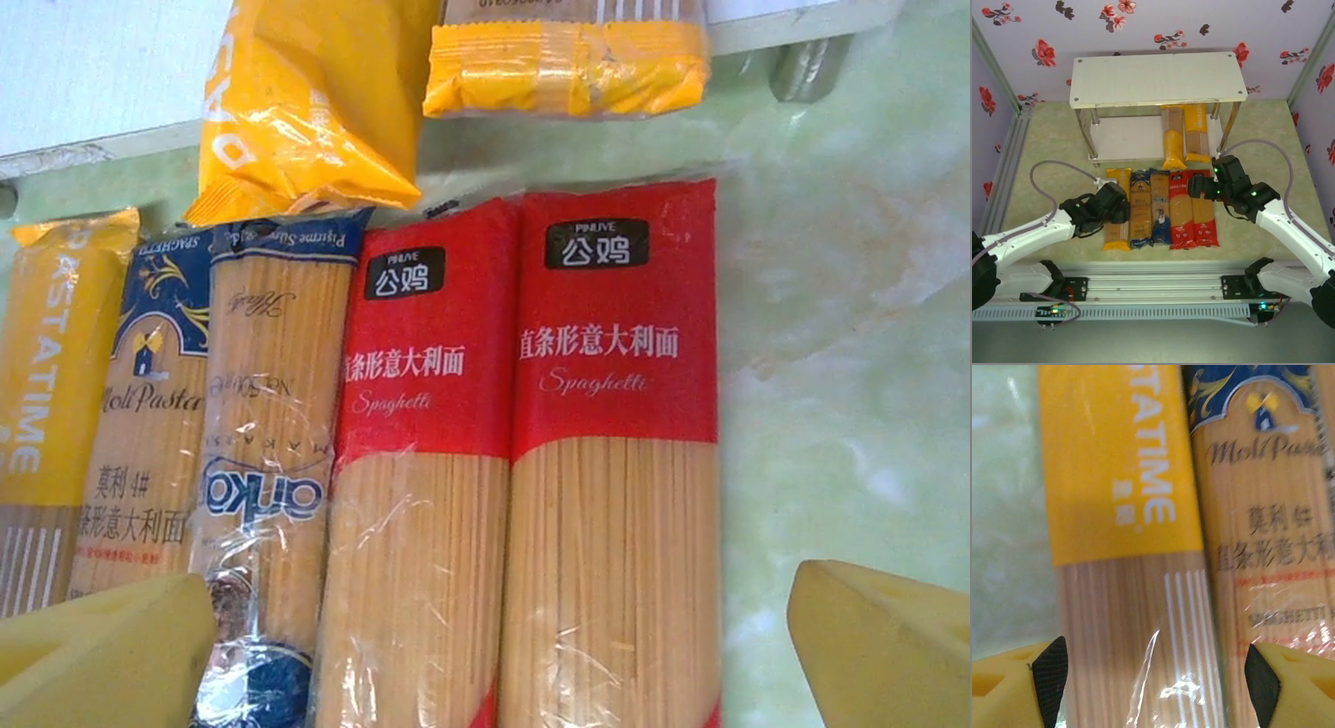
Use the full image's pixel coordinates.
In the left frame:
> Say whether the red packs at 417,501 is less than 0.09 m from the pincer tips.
no
